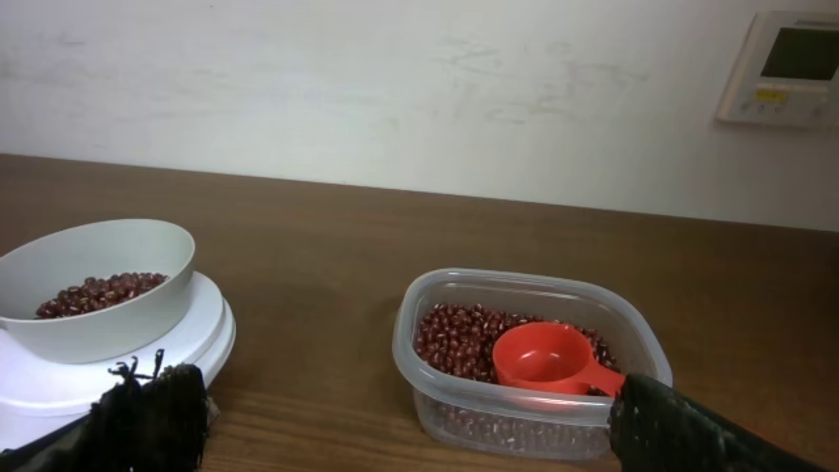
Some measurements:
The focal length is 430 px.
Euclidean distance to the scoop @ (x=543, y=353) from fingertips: 21.2 cm.
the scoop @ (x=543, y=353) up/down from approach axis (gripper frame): Down: 11.8 cm.
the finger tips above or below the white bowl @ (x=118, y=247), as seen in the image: Below.
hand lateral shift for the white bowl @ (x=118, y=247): Left: 23.3 cm.
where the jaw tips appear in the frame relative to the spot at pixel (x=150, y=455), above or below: Above.
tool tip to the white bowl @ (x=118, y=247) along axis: 22.2 cm.
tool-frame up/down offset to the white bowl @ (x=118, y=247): Down: 7.4 cm.
